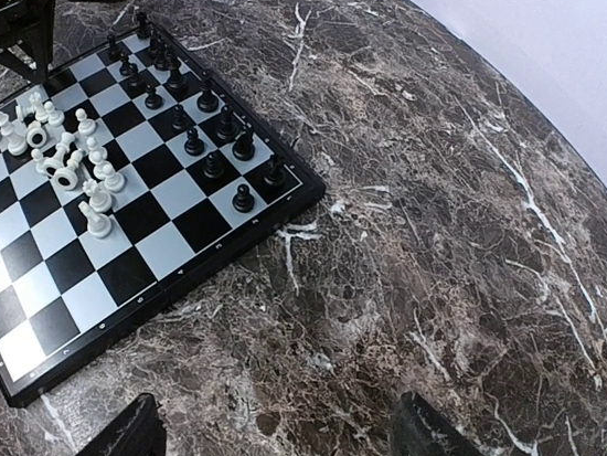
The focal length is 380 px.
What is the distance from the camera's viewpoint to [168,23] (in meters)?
0.378

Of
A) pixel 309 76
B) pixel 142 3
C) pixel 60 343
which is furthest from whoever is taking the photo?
pixel 142 3

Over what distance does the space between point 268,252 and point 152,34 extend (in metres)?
0.262

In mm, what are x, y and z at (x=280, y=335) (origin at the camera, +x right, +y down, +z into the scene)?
(-15, 73, 251)

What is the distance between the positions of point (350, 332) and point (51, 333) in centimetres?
20.7

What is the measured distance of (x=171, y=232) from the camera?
0.253 metres

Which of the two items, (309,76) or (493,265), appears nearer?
(493,265)

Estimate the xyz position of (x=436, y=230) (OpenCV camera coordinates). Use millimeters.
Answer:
(112, 2, 306)

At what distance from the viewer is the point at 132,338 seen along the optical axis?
9.16 inches

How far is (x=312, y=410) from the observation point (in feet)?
0.761

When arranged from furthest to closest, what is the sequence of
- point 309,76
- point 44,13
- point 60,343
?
point 309,76
point 44,13
point 60,343

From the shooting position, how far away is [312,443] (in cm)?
22.2

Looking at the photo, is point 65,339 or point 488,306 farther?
point 488,306

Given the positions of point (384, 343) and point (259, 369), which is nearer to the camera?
point (259, 369)

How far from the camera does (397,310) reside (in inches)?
10.67

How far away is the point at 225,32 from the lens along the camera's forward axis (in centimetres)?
38.0

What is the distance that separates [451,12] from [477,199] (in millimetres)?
320

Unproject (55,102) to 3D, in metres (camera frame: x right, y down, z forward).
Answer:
(-0.231, -0.119, 0.289)

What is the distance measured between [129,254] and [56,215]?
71 millimetres

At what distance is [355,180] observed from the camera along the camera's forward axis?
0.315 metres

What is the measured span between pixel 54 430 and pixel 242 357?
145mm

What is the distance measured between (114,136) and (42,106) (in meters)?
0.086

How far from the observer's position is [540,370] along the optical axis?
0.264 metres
